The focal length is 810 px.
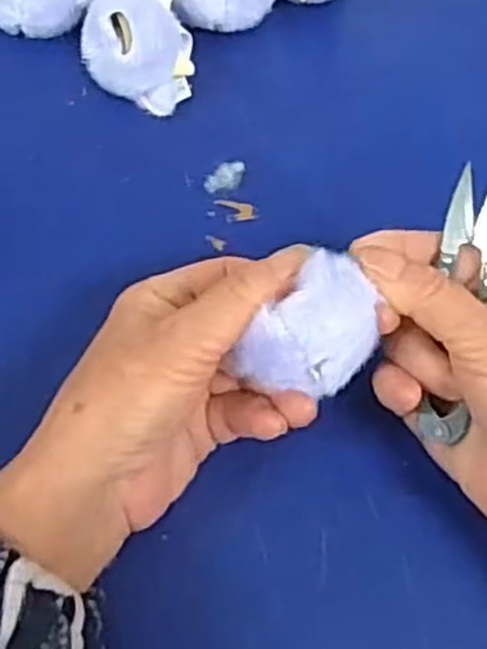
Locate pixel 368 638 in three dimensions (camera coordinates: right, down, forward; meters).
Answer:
(0.047, 0.114, 0.331)

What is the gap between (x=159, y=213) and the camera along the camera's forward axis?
1.275 ft

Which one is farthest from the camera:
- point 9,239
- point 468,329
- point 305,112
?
point 305,112

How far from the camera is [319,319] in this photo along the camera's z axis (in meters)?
0.280

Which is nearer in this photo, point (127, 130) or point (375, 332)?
point (375, 332)

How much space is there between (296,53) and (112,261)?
6.50 inches

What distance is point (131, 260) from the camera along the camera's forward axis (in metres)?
0.380

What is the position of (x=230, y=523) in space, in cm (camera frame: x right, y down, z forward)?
(-0.5, 7.5, 33.8)

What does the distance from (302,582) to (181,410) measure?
0.094m

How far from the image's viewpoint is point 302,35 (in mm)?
446

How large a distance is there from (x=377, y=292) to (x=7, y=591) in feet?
0.500

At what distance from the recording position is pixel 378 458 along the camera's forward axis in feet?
1.142

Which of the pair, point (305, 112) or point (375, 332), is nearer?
point (375, 332)

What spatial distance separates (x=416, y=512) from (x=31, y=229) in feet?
0.691

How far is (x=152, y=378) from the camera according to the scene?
28.2 centimetres

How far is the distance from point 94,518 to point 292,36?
28.8 cm

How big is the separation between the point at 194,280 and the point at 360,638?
0.147 m

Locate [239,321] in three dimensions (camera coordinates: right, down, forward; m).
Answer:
(-0.001, -0.002, 0.287)

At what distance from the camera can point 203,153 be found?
40.3cm

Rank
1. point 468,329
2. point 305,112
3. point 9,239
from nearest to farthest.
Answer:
point 468,329 → point 9,239 → point 305,112

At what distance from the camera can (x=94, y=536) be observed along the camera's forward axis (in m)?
0.289

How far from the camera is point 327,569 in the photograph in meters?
0.337

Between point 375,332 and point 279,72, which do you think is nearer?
point 375,332
